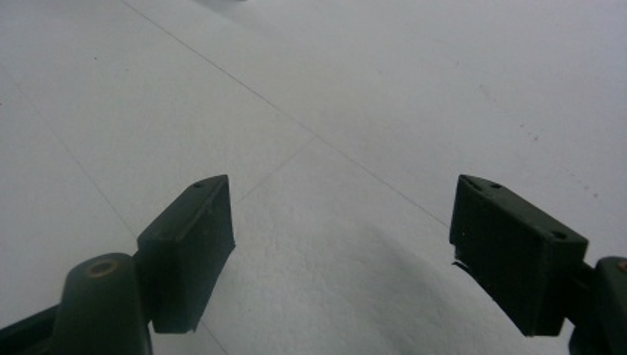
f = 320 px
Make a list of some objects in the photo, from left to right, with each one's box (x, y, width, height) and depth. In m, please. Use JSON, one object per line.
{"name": "dark object", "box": [0, 176, 235, 179], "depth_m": 0.064}
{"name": "dark object", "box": [450, 176, 177, 178], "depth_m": 0.081}

